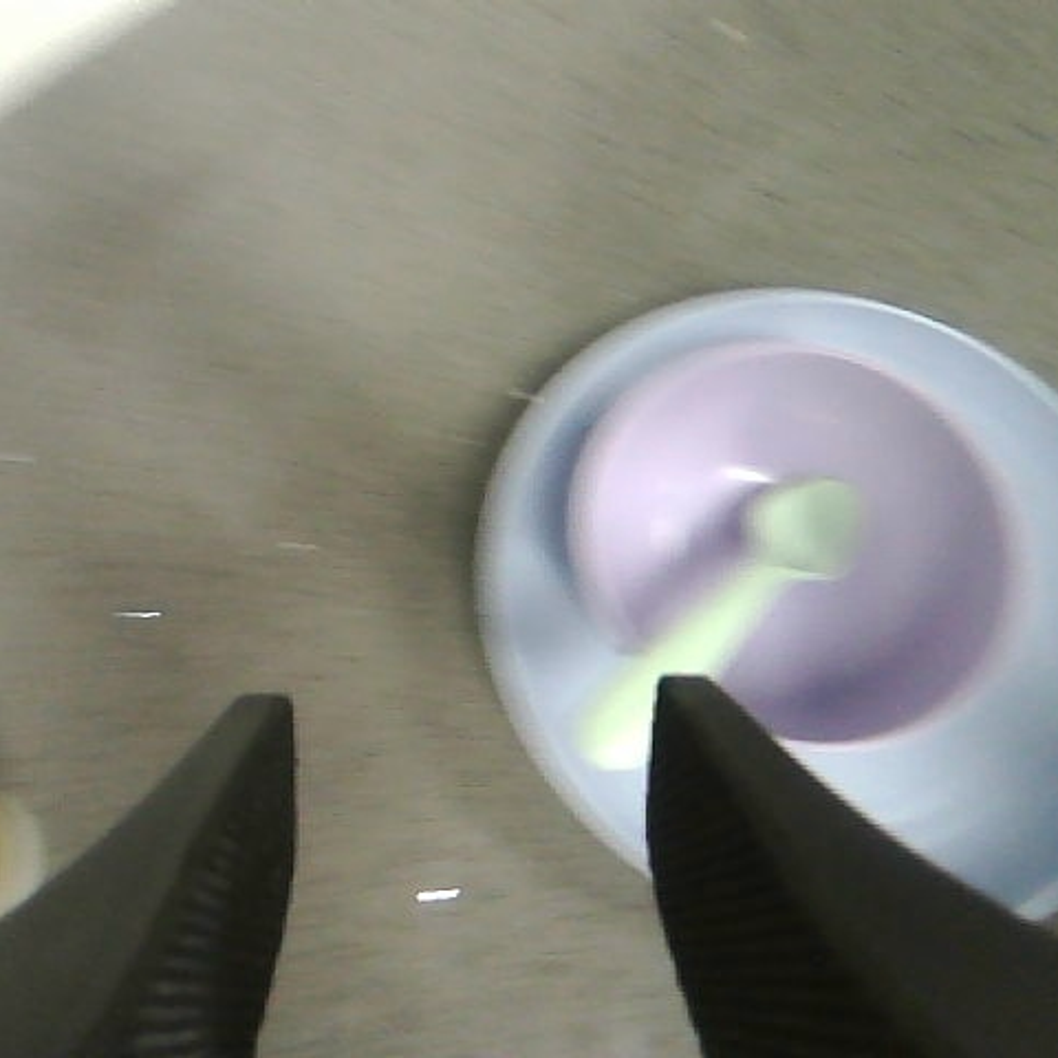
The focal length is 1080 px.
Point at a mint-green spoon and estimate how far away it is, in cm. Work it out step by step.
Location: (803, 523)
Edges: (583, 752), (849, 486)
Size in the image = √((849 − 583)² + (752 − 486)²) = 376 px
Physical size ≈ 13.6 cm
Depth = focal length × physical size / size in the image = 1080 × 13.6 / 376 = 39.1 cm
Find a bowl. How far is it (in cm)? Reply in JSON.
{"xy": [867, 651], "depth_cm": 37.4}
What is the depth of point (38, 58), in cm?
51.5
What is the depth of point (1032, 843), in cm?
35.3
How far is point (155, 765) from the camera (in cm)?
40.2
